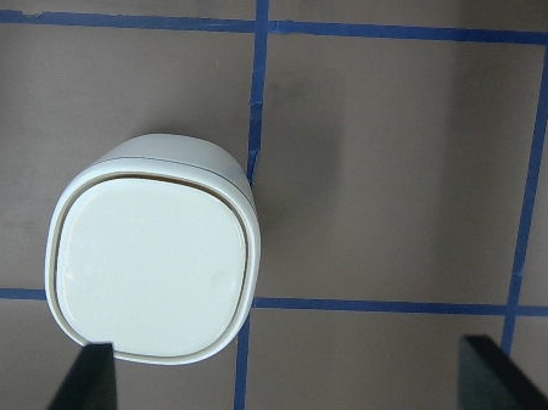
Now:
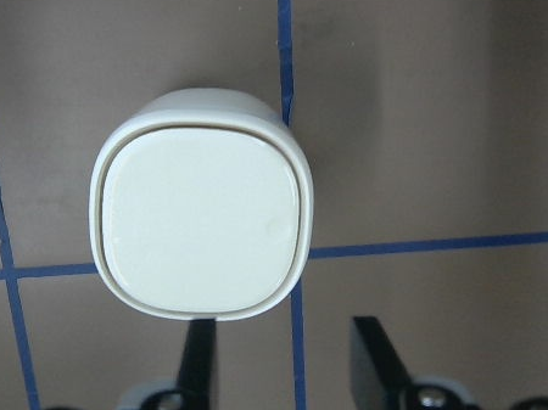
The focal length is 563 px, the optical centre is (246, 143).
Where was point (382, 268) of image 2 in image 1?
[329, 323]
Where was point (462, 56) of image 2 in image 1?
[421, 130]
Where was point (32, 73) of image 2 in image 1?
[12, 102]
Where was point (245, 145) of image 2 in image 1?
[199, 201]
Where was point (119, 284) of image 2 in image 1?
[66, 317]
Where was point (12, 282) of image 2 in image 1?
out of view
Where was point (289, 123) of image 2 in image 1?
[251, 176]
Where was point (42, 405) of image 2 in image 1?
out of view
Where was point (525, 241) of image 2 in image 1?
[467, 311]
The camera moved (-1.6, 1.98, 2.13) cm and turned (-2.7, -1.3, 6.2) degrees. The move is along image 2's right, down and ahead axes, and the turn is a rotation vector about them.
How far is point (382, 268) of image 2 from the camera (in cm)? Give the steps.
Match in image 1: (329, 323)
Lens distortion: small
With the camera's turn undone = (329, 323) rotated by (2.7, 1.3, -6.2) degrees = (358, 284)
Disparity in x = 358 - 382 = -24 px
Pixels from centre = 358 - 246 = 112 px
Depth = (focal length × move right - pixels from centre × move ahead) / disparity = (563 × (-1.6) - 112 × 2.13) / (-24) = (-900.8 - 238.56) / (-24) = -1139.36 / (-24) = 47.5 cm
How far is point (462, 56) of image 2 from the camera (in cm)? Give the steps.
Match in image 1: (421, 130)
Lens distortion: small
With the camera's turn undone = (421, 130) rotated by (2.7, 1.3, -6.2) degrees = (432, 84)
Disparity in x = 432 - 462 = -30 px
Pixels from centre = 432 - 246 = 186 px
Depth = (focal length × move right - pixels from centre × move ahead) / disparity = (563 × (-1.6) - 186 × 2.13) / (-30) = (-900.8 - 396.18) / (-30) = -1296.98 / (-30) = 43.2 cm
